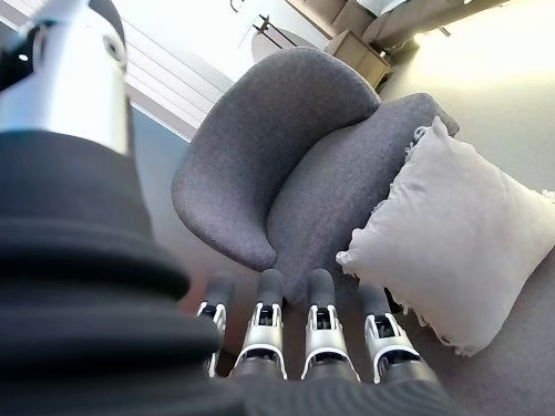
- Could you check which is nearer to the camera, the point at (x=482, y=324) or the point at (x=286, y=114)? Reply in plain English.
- Between the point at (x=482, y=324) and the point at (x=286, y=114), the lens is nearest to the point at (x=482, y=324).
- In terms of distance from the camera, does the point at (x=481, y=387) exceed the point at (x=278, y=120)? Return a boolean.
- False
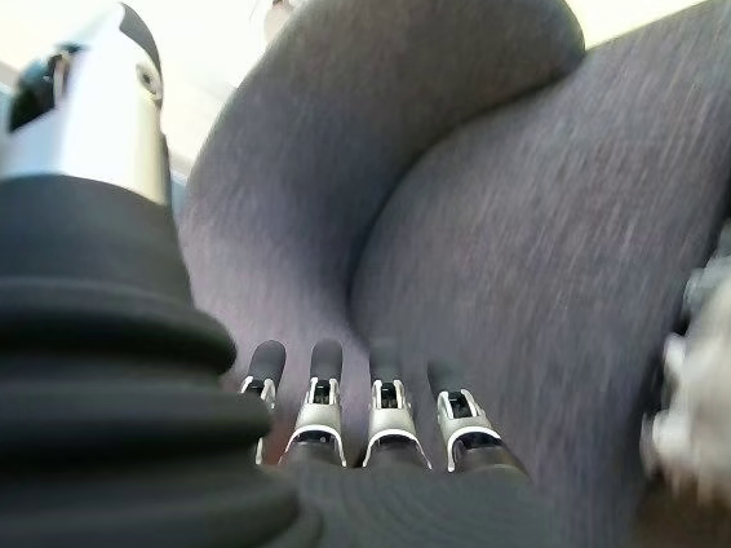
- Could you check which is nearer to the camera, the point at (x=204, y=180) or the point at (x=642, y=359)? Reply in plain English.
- Between the point at (x=204, y=180) and the point at (x=642, y=359), the lens is nearest to the point at (x=642, y=359).
